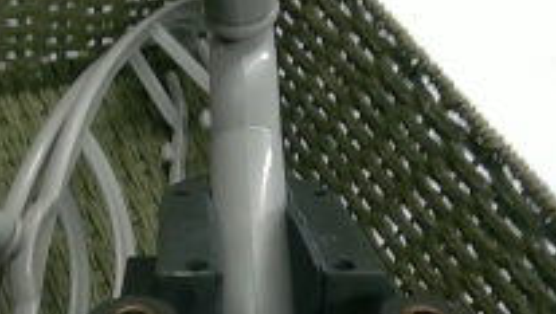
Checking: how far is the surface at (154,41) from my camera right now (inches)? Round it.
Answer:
Approximately 12 inches.
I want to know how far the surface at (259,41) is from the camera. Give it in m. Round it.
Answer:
Roughly 0.12 metres.
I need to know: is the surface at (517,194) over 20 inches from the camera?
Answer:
no
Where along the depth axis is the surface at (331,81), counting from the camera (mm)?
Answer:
303 millimetres from the camera.
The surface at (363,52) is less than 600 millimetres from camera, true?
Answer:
yes
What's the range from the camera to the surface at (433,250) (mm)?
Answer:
Approximately 275 millimetres.
